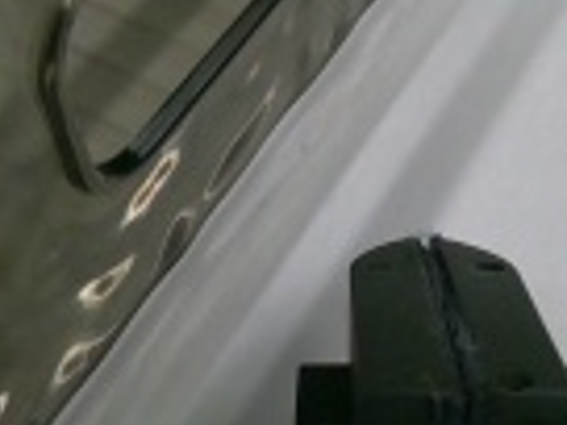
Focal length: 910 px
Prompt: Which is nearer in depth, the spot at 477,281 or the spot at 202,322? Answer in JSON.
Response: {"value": "spot at 477,281"}

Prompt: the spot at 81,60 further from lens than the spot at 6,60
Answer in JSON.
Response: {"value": true}

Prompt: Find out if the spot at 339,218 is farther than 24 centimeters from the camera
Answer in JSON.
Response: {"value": false}

